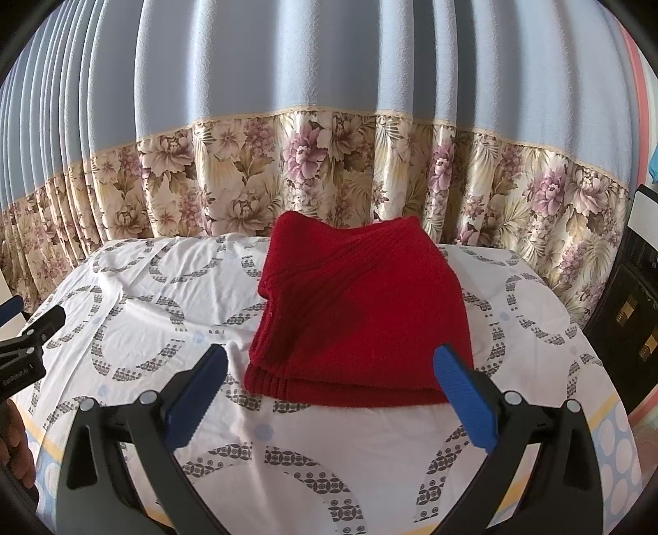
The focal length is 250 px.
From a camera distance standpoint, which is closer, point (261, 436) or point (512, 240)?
point (261, 436)

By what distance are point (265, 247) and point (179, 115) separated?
47.4cm

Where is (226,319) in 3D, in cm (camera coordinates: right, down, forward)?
(-12.8, 6.1, 29.1)

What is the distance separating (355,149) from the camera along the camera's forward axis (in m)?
0.580

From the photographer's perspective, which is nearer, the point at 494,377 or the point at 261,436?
the point at 261,436

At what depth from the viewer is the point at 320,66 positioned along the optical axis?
0.376m

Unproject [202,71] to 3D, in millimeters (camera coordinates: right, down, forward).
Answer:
(-276, -429, 368)

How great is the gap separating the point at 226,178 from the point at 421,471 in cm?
61.7

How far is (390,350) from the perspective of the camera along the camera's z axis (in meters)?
0.196

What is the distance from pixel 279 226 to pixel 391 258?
144 mm

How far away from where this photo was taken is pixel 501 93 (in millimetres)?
358

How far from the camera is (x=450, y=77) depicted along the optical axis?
14.18 inches

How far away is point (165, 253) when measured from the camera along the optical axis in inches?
16.91

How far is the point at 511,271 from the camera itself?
1.266 feet

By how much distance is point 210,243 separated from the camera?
450 mm

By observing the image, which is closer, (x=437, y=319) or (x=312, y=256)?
(x=437, y=319)

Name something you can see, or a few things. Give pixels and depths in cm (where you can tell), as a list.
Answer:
- folded red knit garment (362, 313): 22.6 cm
- patterned white sheet (350, 436): 17.7 cm
- dark cabinet (633, 313)
- floral hem (329, 173): 52.1 cm

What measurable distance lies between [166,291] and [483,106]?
2.326 ft
